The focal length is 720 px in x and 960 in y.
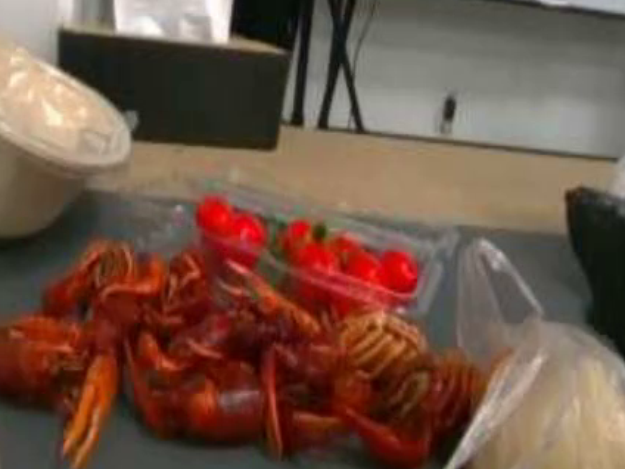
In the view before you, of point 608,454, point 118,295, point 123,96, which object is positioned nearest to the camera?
point 608,454

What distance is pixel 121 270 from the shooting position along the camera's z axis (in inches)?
15.92

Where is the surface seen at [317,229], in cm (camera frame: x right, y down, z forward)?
(0.2, -0.3, 45.9)

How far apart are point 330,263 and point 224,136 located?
0.307m

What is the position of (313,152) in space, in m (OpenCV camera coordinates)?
(-0.002, -0.065, 0.768)

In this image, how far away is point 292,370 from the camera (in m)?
0.350

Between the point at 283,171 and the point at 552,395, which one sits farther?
the point at 283,171

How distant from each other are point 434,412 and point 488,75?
9.472 ft

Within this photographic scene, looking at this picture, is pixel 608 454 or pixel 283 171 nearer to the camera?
pixel 608 454

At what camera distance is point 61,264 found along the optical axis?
44.1 centimetres

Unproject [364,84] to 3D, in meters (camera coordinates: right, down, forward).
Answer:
(0.203, -0.459, 2.970)

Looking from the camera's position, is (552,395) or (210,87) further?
(210,87)

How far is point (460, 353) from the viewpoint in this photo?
37.4 cm

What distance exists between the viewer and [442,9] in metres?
2.966

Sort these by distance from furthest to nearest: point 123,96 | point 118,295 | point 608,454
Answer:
1. point 123,96
2. point 118,295
3. point 608,454

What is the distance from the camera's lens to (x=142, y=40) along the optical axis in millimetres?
665

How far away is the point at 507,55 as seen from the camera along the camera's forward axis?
122.07 inches

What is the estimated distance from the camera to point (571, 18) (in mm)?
3130

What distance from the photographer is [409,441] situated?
0.338 m

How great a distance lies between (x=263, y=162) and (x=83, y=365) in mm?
409

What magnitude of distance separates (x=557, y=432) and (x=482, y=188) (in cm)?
48.1

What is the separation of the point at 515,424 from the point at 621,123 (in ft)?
10.884

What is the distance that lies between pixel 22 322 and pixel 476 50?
2899 millimetres
